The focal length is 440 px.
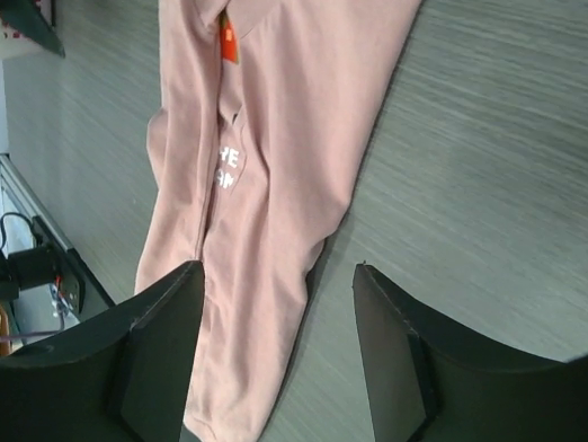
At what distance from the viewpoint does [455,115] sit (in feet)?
0.71

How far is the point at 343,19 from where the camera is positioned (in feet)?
0.79

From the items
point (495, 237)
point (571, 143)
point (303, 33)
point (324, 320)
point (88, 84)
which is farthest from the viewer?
point (88, 84)

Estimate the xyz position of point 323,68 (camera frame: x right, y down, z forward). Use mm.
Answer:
(17, -89, 255)

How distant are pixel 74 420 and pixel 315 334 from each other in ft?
0.88

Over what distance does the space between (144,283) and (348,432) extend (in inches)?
10.06

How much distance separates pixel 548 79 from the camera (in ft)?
0.61

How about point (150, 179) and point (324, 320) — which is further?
point (150, 179)

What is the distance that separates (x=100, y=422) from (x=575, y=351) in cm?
20.7

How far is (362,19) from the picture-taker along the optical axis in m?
0.23

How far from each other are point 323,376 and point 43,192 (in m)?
0.59

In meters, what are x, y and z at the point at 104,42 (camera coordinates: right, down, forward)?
(-0.200, -0.188, 0.456)

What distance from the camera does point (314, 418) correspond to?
13.33 inches

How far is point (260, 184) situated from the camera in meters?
0.31

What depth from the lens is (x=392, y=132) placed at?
242 millimetres

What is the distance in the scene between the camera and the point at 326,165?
10.65 inches

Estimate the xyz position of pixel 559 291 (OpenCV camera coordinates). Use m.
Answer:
(0.120, 0.032, 0.200)

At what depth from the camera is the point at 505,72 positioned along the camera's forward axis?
19.6 cm

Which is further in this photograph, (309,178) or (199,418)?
(199,418)

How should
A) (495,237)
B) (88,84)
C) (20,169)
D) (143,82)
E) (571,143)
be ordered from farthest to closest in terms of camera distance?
(20,169)
(88,84)
(143,82)
(495,237)
(571,143)

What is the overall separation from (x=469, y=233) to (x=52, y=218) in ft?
2.19

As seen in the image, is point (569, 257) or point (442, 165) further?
point (442, 165)

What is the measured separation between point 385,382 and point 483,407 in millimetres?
53
